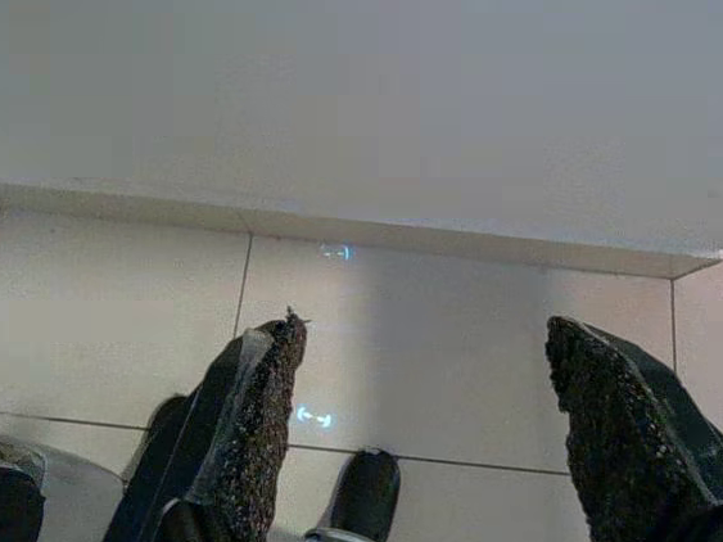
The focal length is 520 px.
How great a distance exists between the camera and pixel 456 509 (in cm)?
64.2

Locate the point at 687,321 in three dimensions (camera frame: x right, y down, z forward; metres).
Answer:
(0.444, 0.069, 0.691)

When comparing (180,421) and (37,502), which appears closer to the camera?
(180,421)

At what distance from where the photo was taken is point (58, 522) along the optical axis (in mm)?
352

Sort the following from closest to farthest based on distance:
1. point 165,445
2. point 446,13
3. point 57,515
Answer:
1. point 165,445
2. point 446,13
3. point 57,515

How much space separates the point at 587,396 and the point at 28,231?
827mm

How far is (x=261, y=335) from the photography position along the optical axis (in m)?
0.098

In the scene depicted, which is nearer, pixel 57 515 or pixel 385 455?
pixel 57 515

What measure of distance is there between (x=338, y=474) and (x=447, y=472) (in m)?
0.139

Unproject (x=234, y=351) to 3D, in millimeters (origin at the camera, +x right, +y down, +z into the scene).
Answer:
(-23, 14, 94)

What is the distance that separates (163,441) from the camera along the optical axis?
0.252 feet

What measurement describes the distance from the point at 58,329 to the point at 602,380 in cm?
75.4

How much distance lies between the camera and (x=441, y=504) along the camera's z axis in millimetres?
643

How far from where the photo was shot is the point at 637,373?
8.5 centimetres

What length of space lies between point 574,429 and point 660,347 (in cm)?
70.3

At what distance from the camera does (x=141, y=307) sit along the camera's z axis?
0.707 metres

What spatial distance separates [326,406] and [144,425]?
23.2cm

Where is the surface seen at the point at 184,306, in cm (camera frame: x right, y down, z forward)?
(-23.8, 4.8, 70.8)

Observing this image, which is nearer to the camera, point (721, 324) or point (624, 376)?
point (624, 376)

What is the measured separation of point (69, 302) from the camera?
710mm

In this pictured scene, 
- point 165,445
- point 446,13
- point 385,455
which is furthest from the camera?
point 385,455

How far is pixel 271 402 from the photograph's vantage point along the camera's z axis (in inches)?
3.53

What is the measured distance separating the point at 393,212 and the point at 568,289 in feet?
0.983
